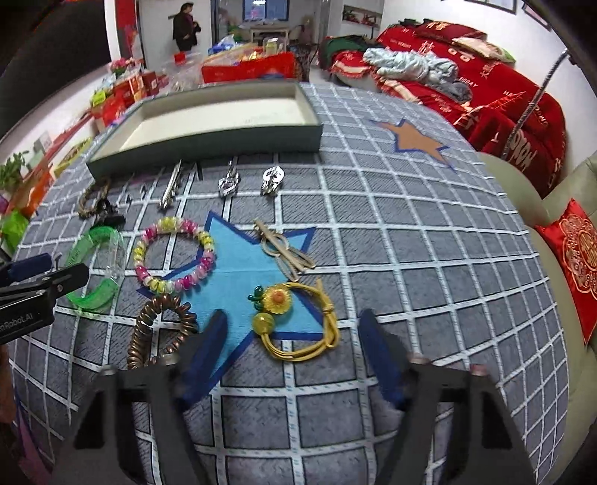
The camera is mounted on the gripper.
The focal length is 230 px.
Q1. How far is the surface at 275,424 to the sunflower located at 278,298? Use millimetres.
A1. 76 millimeters

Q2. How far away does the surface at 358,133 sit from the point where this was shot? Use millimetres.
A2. 277 millimeters

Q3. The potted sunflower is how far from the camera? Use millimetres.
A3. potted sunflower not visible

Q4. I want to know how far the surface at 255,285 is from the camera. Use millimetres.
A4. 149 millimeters

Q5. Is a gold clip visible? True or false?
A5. true

